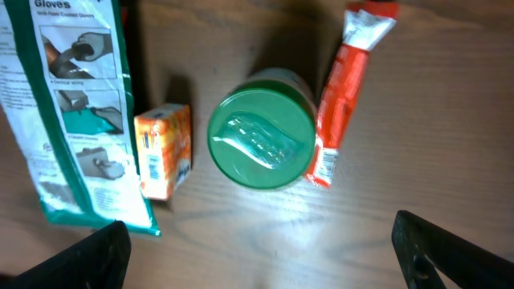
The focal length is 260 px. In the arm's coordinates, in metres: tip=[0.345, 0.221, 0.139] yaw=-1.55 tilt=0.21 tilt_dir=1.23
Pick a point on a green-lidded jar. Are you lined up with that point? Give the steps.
Green-lidded jar: pixel (261, 132)
Where the gripper would land: (277, 164)
Gap right in the image ≈ -0.010 m
Gap up in the image ≈ 0.020 m
Image right, in the arm's axes = (cos(yaw), sin(yaw)) = (cos(-1.55), sin(-1.55)) = (0.021, -1.000)
Image up, in the arm's axes = (-sin(yaw), cos(yaw)) = (1.000, 0.021)
Move = gap right × image right + gap up × image up = -0.010 × (0.021, -1.000) + 0.020 × (1.000, 0.021) = (0.020, 0.010) m
New position = tip + move = (0.345, 0.221) + (0.020, 0.010) = (0.365, 0.231) m
Length of the move = √(0.020² + 0.010²) = 0.022 m
Lined up (within 0.02 m)? 0.022 ≥ 0.02, so no
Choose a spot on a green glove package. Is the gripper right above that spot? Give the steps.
Green glove package: pixel (67, 99)
Where the gripper would land: (277, 164)
Gap right in the image ≈ -0.179 m
Gap up in the image ≈ 0.026 m
Image right, in the arm's axes = (cos(yaw), sin(yaw)) = (cos(-1.55), sin(-1.55)) = (0.021, -1.000)
Image up, in the arm's axes = (-sin(yaw), cos(yaw)) = (1.000, 0.021)
Move = gap right × image right + gap up × image up = -0.179 × (0.021, -1.000) + 0.026 × (1.000, 0.021) = (0.022, 0.180) m
New position = tip + move = (0.345, 0.221) + (0.022, 0.180) = (0.367, 0.401) m
Length of the move = √(0.022² + 0.180²) = 0.181 m
Lined up (within 0.02 m)? 0.181 ≥ 0.02, so no
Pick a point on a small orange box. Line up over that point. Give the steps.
Small orange box: pixel (163, 124)
Where the gripper would land: (277, 164)
Gap right in the image ≈ -0.095 m
Gap up in the image ≈ 0.009 m
Image right, in the arm's axes = (cos(yaw), sin(yaw)) = (cos(-1.55), sin(-1.55)) = (0.021, -1.000)
Image up, in the arm's axes = (-sin(yaw), cos(yaw)) = (1.000, 0.021)
Move = gap right × image right + gap up × image up = -0.095 × (0.021, -1.000) + 0.009 × (1.000, 0.021) = (0.007, 0.095) m
New position = tip + move = (0.345, 0.221) + (0.007, 0.095) = (0.352, 0.316) m
Length of the move = √(0.007² + 0.095²) = 0.095 m
Lined up already (within 0.02 m)? 0.095 ≥ 0.02, so no
